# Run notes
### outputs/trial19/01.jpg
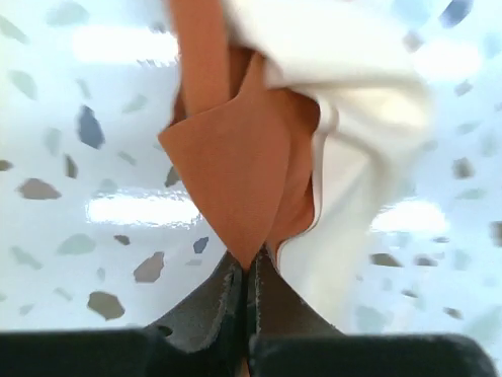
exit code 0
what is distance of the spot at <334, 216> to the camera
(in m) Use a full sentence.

The spot at <334, 216> has a depth from the camera of 0.211 m.

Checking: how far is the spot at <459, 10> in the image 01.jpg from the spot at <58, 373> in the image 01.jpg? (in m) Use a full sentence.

The real-world distance between the spot at <459, 10> in the image 01.jpg and the spot at <58, 373> in the image 01.jpg is approximately 0.231 m.

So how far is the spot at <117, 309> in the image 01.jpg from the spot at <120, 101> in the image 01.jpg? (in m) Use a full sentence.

The Euclidean distance from the spot at <117, 309> in the image 01.jpg to the spot at <120, 101> in the image 01.jpg measures 0.117 m.

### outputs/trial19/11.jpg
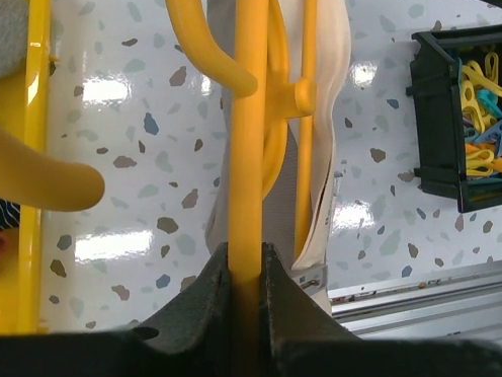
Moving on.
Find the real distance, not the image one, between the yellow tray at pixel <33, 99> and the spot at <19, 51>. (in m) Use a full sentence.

The 3D distance between the yellow tray at pixel <33, 99> and the spot at <19, 51> comes to 0.045 m.

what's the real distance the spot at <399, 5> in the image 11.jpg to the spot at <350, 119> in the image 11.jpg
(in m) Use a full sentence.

In the real scene, the spot at <399, 5> in the image 11.jpg and the spot at <350, 119> in the image 11.jpg are separated by 0.133 m, point to point.

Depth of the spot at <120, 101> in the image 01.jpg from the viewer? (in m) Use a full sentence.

The spot at <120, 101> in the image 01.jpg appears at a camera distance of 0.207 m.

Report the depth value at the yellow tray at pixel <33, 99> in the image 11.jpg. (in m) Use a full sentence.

From the look of it, the yellow tray at pixel <33, 99> in the image 11.jpg is 0.308 m from the camera.

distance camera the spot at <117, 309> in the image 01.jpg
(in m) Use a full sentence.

The distance between the lens and the spot at <117, 309> in the image 01.jpg is 0.229 m.

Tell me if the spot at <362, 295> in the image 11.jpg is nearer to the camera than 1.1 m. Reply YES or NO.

YES

